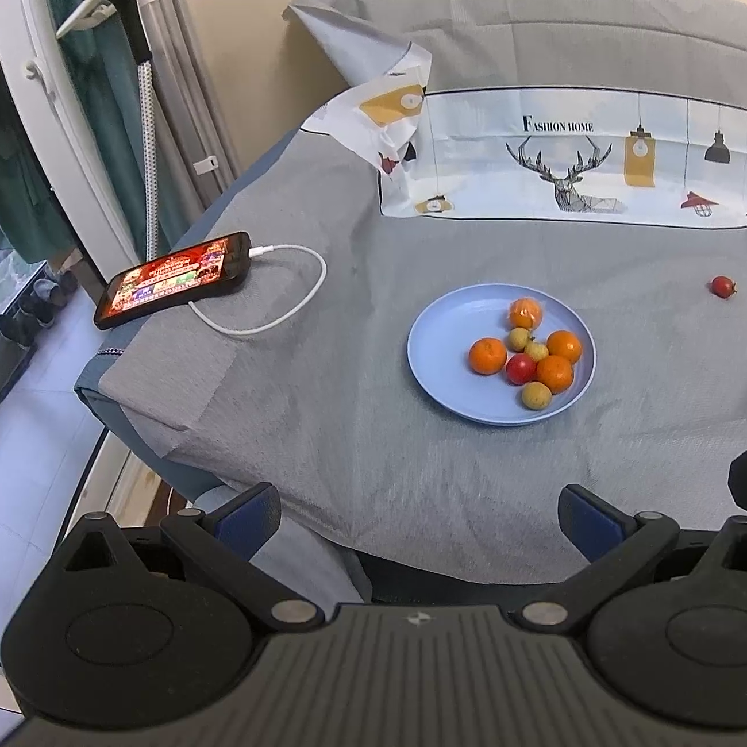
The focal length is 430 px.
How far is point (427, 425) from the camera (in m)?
0.400
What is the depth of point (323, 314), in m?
0.406
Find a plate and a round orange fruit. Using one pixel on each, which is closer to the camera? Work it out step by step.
Plate: pixel (445, 330), depth ≈ 46.4 cm
Round orange fruit: pixel (563, 343), depth ≈ 41.4 cm
Comparison: 41.4 < 46.4
Closer to the camera: round orange fruit
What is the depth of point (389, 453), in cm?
38.8
